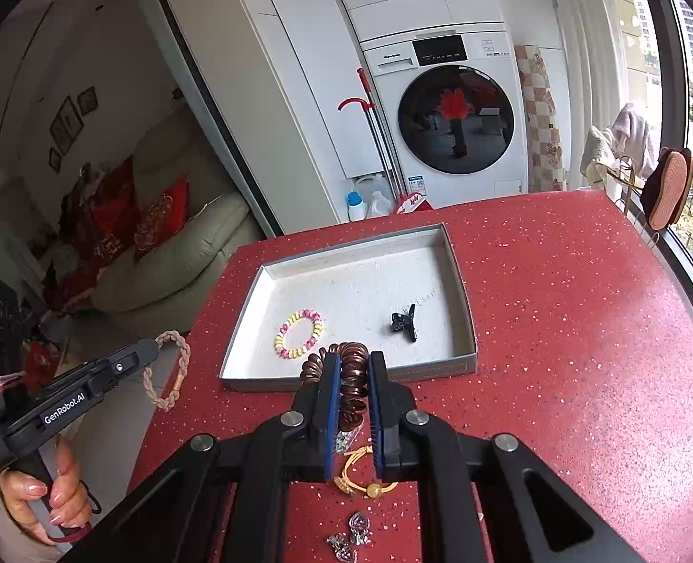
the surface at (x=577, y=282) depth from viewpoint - 11.0 inches
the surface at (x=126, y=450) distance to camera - 40.3 inches
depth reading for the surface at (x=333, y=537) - 7.1 inches
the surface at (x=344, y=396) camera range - 4.3 inches
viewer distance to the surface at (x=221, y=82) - 31.2 inches
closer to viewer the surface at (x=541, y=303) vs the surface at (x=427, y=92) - the surface at (x=541, y=303)
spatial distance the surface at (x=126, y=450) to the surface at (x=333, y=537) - 62.1 inches
